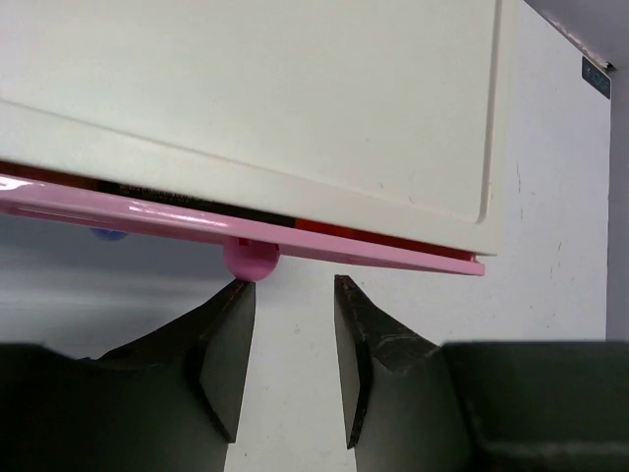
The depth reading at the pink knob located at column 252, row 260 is thirteen centimetres.
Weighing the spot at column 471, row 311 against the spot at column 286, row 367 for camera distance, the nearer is the spot at column 286, row 367.
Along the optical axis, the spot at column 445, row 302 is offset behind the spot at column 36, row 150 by thirty-one centimetres.
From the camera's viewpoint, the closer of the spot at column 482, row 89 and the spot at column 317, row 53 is the spot at column 317, row 53.
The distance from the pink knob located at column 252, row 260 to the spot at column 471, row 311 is thirty-four centimetres.
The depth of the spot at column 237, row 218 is nine centimetres.
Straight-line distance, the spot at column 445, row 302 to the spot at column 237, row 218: thirty-four centimetres.
